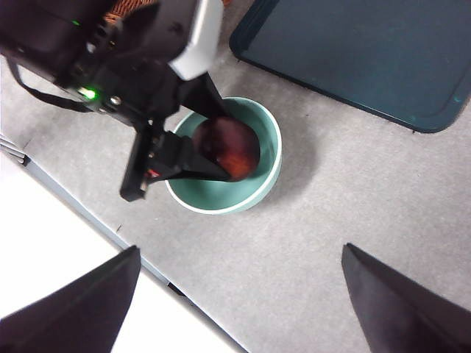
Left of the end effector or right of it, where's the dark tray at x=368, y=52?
Right, I think.
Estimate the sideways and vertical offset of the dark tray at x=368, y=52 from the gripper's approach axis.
Go 134 millimeters to the right and 66 millimeters up.
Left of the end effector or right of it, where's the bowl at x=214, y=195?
Left, I think.
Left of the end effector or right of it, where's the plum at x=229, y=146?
Left, I think.
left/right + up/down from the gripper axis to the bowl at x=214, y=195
In gripper coordinates, pointing the fingers straight at the bowl at x=214, y=195 calls for a shift of 28 millimeters to the left and 70 millimeters down.
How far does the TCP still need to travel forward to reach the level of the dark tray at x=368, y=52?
271 millimeters in the pointing direction.
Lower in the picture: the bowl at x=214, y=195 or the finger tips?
In the picture, the finger tips appear lower than the bowl at x=214, y=195.
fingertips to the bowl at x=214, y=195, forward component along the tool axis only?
Around 206 millimeters to go.
